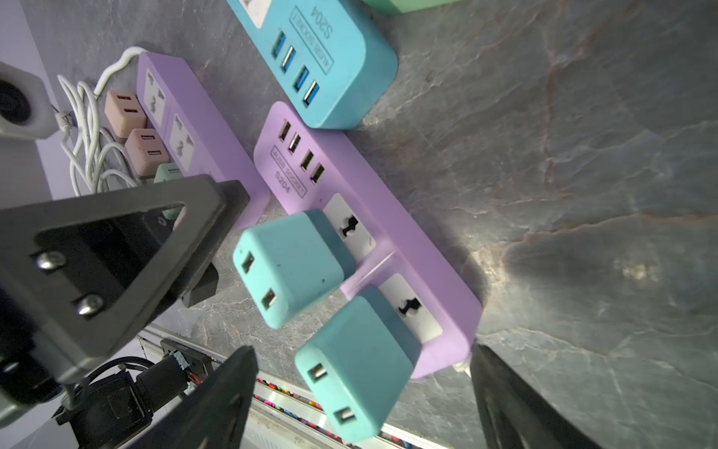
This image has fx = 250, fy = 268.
1. Which is it for the purple power strip located at x=203, y=145 to reach the blue power strip located at x=333, y=61: farther from the camera, or closer to it?
Closer
2. To drag the blue power strip located at x=333, y=61 across to the purple power strip located at x=203, y=145, does it go up or down in the image?
Down
3. Is the teal USB plug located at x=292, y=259 too wide for the jaws at an opening of 0.08 m? (yes/no)
No
4. Can you tell me if the purple power strip located at x=203, y=145 is right or left of the blue power strip located at x=333, y=61 in this shot?
Left
